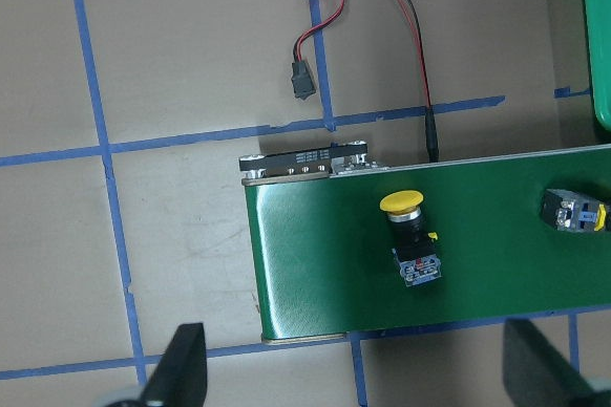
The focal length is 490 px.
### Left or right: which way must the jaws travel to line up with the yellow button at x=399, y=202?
right

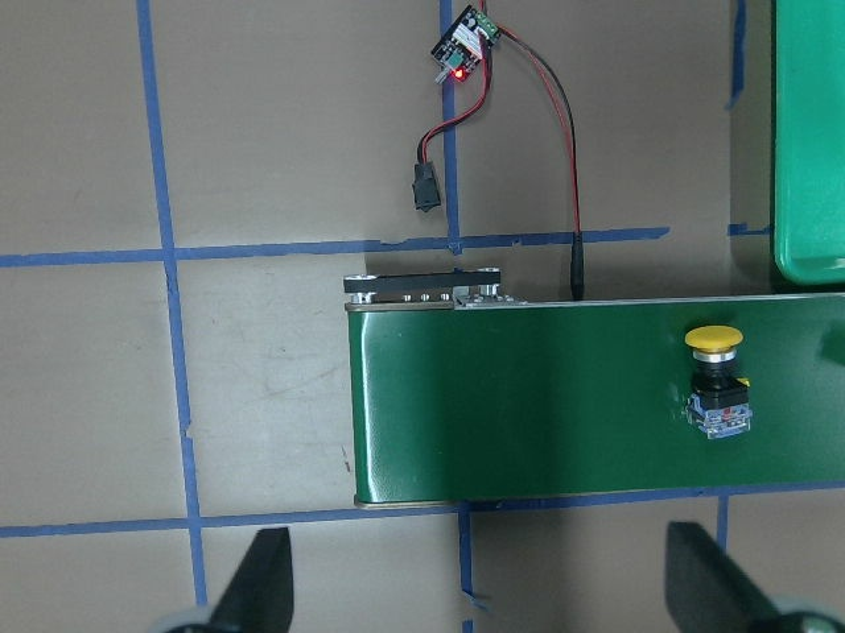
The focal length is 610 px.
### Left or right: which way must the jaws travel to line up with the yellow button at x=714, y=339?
right

